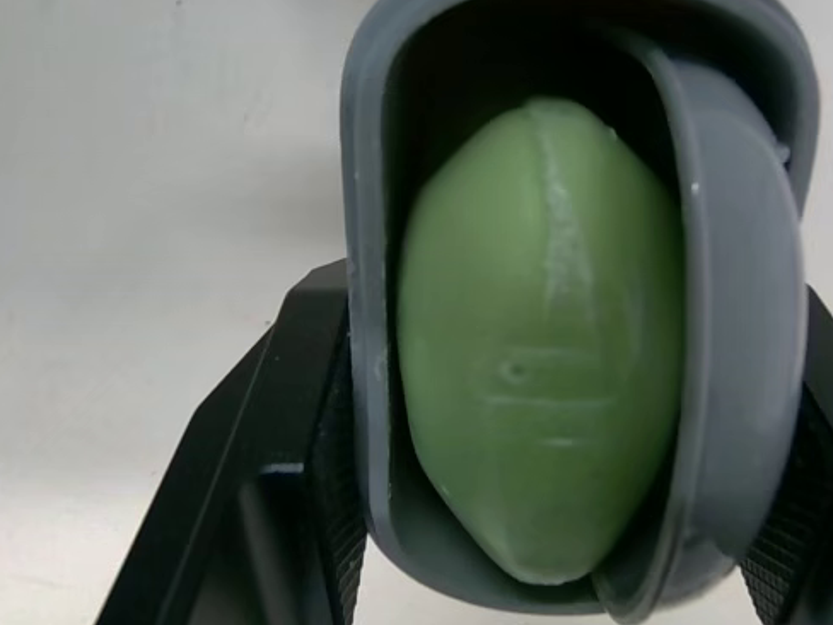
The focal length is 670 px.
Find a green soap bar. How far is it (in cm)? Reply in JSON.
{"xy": [540, 286], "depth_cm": 5.4}
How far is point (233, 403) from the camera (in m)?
0.06
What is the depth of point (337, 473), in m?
0.06
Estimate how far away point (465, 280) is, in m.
0.06
